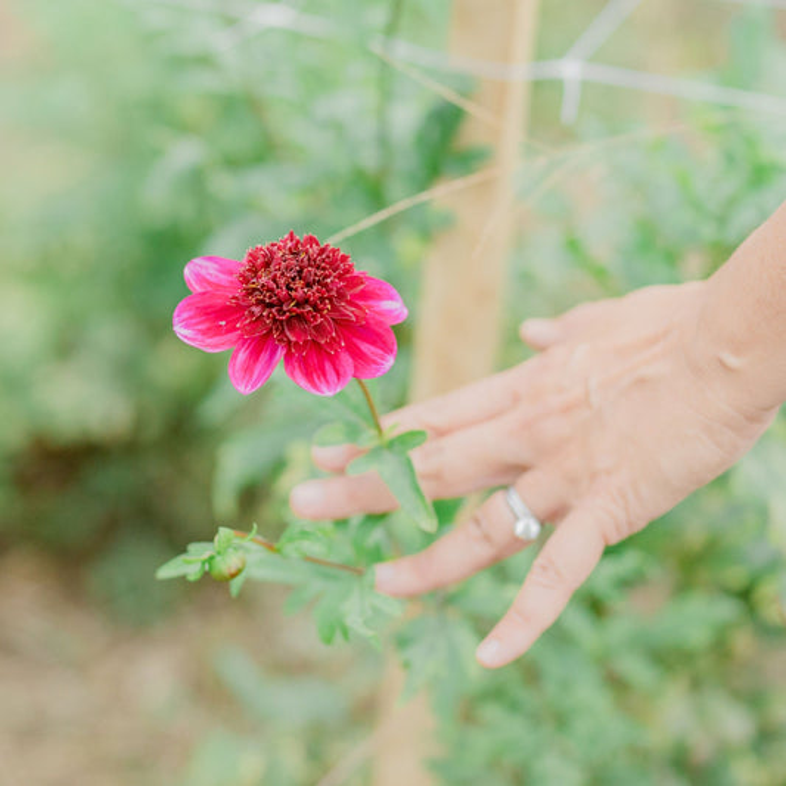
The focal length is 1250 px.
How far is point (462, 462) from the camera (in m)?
0.493
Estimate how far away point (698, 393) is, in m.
0.453
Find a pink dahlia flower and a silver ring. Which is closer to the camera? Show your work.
Pink dahlia flower: pixel (291, 314), depth: about 41.5 cm
Silver ring: pixel (522, 516), depth: about 48.5 cm
Comparison: 41.5 < 48.5
Closer: pink dahlia flower
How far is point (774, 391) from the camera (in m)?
0.442
